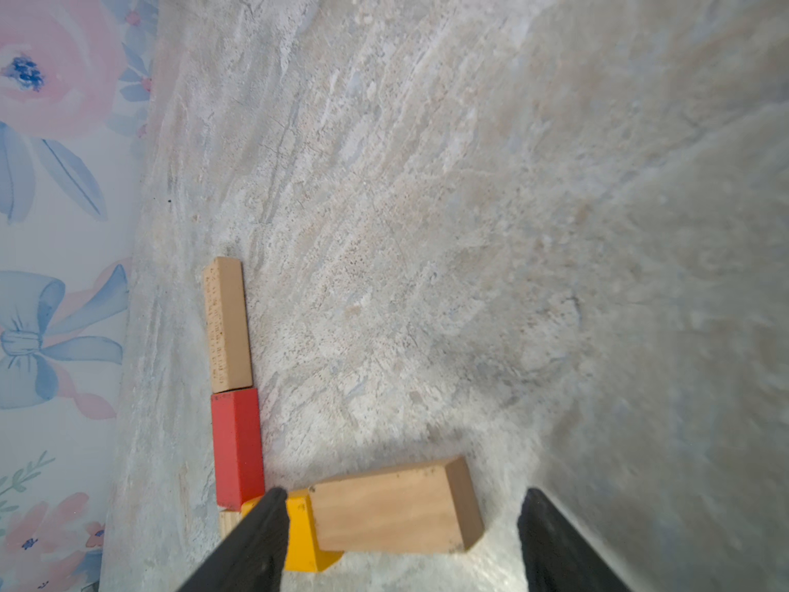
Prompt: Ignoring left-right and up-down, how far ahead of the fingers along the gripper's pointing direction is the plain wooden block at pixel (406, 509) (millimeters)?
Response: 15

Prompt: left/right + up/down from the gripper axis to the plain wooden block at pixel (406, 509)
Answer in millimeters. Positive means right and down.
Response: -1, 22

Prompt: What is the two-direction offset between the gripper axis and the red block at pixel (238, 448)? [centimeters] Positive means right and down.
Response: -9.3, 5.9

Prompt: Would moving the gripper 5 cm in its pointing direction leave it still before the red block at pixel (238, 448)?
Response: Yes.

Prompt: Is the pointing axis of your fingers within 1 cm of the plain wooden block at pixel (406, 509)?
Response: No.

